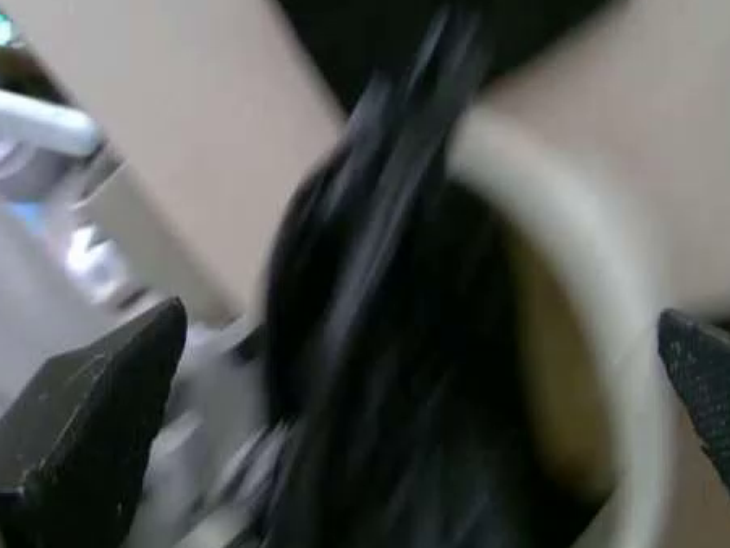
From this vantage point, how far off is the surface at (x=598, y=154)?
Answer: 59 centimeters from the camera.
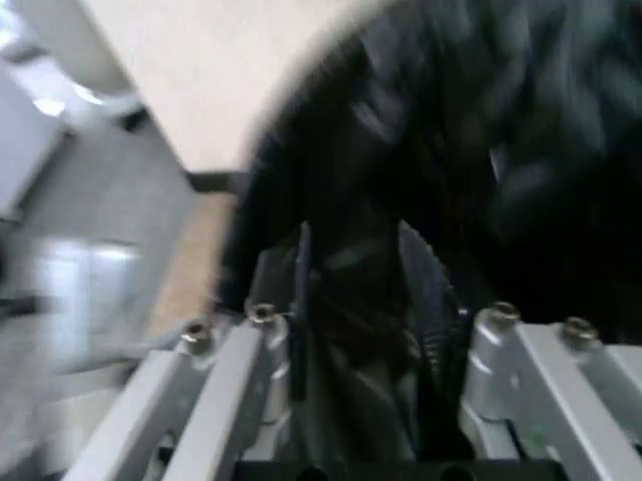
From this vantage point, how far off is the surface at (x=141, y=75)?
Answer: 64 centimeters from the camera.
